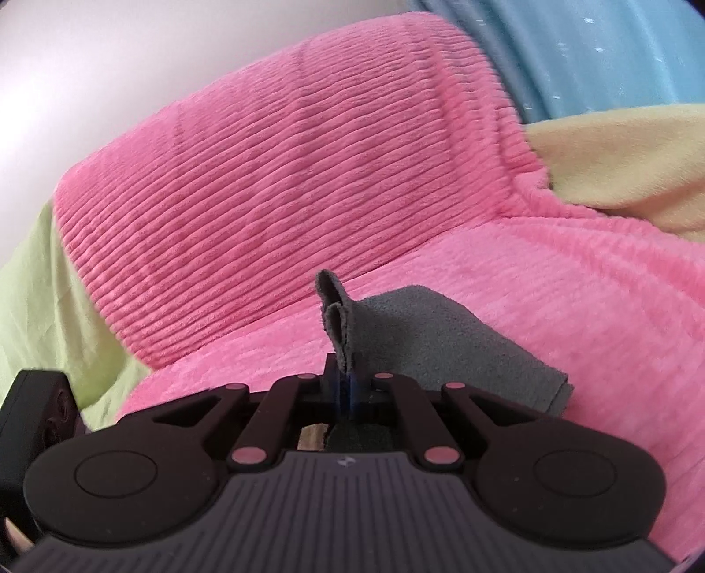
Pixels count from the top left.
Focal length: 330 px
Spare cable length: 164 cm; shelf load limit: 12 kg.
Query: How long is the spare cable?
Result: 164 cm
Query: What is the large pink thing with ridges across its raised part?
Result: It is a piece of pink fabric, like a towel or blanket.
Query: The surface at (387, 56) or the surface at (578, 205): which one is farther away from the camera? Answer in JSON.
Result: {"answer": "surface at (387, 56)"}
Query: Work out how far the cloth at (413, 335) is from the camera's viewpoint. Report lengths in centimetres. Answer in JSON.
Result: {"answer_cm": 16.6}
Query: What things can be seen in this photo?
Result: Pink, grey, tan, blue and pale green cloths, and a black gripper
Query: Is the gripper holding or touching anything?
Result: Yes, it appears to be pinching a dark grey cloth between its jaws.
